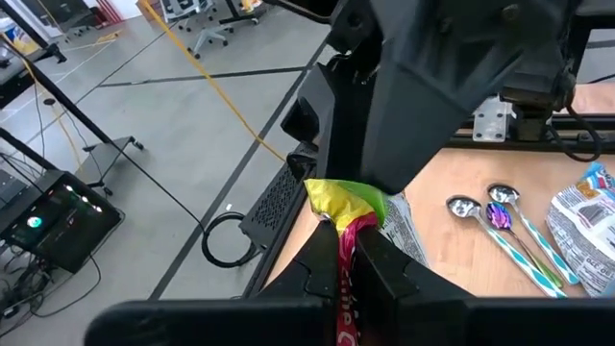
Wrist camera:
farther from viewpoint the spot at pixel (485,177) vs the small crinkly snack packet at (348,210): the spot at pixel (485,177)
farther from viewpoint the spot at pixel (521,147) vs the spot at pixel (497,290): the spot at pixel (521,147)
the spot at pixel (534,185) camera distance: 0.478 meters
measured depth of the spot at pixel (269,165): 2.032 meters
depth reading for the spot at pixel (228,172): 2.106 meters
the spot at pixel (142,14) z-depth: 5.542 meters
